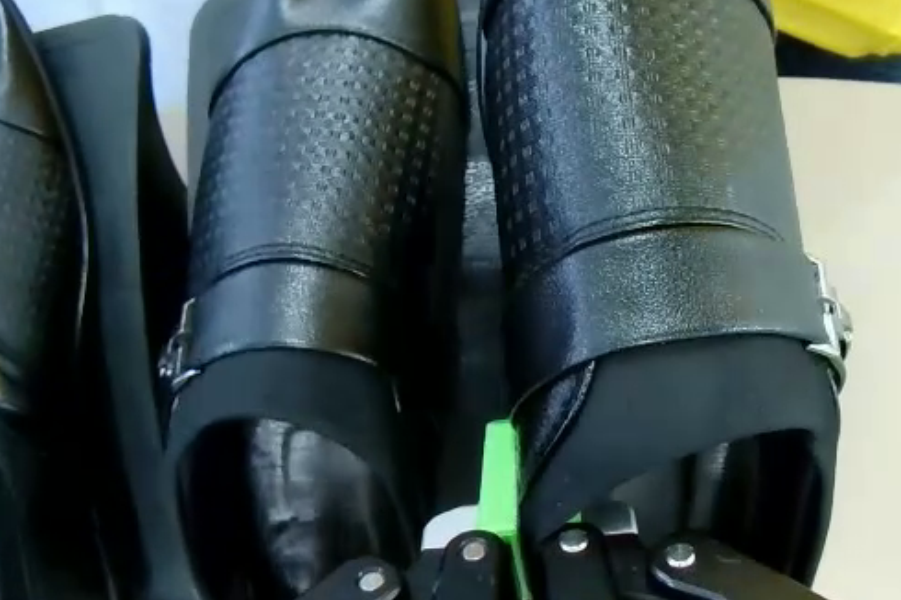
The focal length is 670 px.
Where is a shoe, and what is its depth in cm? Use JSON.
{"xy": [673, 394], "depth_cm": 10.6}
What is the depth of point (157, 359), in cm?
22.5
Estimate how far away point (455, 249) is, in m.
0.205
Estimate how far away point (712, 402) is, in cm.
10.6
